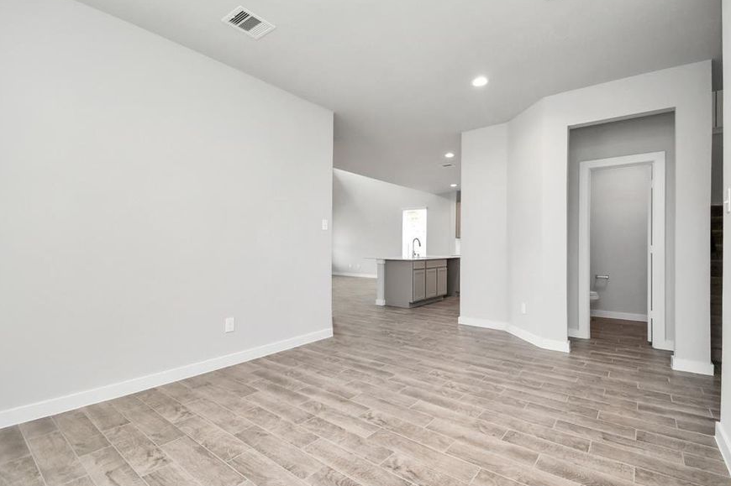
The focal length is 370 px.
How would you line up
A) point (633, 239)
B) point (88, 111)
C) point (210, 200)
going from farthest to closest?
point (633, 239) → point (210, 200) → point (88, 111)

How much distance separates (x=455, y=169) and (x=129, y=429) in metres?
7.18

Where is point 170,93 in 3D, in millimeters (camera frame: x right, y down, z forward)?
(-1618, -1239, 3016)

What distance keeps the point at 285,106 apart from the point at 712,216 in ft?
14.8

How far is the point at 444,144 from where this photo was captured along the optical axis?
6030 mm

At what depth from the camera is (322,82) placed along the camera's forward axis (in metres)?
3.75

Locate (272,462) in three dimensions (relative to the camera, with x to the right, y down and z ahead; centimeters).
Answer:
(-48, 113, 189)

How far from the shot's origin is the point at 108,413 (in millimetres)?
2419

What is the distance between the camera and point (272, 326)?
3.82m

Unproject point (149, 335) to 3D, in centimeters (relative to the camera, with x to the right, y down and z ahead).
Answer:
(-169, 73, 287)

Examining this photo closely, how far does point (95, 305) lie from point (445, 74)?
3.54 metres

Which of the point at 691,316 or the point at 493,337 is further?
the point at 493,337

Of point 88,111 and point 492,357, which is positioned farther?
point 492,357

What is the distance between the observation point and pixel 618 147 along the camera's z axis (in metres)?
4.32

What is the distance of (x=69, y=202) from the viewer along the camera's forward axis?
8.15 ft

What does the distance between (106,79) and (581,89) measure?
172 inches

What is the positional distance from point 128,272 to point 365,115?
3207 mm

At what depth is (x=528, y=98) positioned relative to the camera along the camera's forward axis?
13.6 feet

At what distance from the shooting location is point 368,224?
13488mm

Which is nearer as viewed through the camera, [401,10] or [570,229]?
[401,10]

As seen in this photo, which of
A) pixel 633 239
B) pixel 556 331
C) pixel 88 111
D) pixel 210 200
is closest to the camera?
pixel 88 111

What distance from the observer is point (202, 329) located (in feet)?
10.6

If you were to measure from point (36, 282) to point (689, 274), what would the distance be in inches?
205
